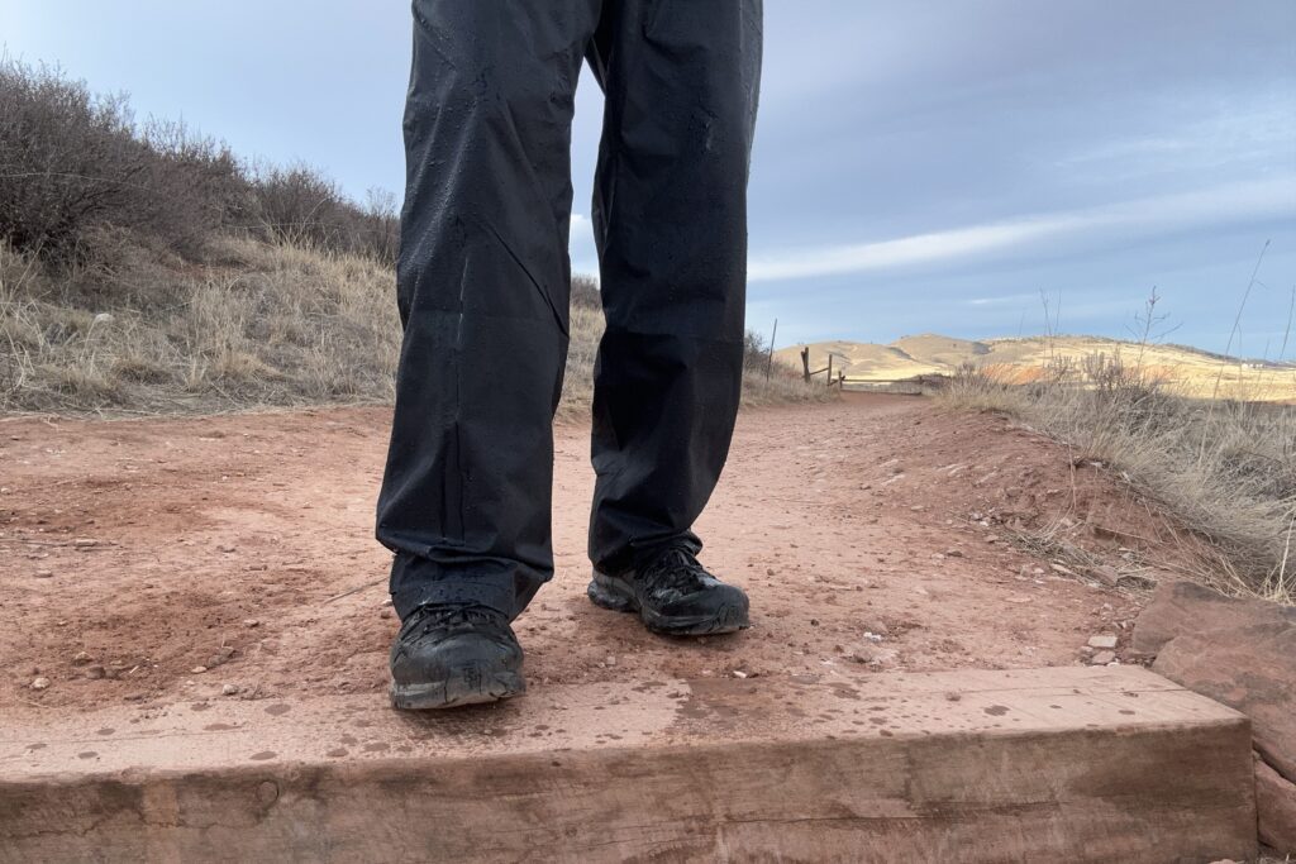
What's the grasp width for the hiking shoe @ (672,596)?
A: 0.11 metres
B: 0.18 metres
C: 0.31 metres
A

Please estimate how far the shoe sole @ (660,623) lies from the shoe laces @ (452,616).
A: 0.31 metres
B: 0.15 metres
A

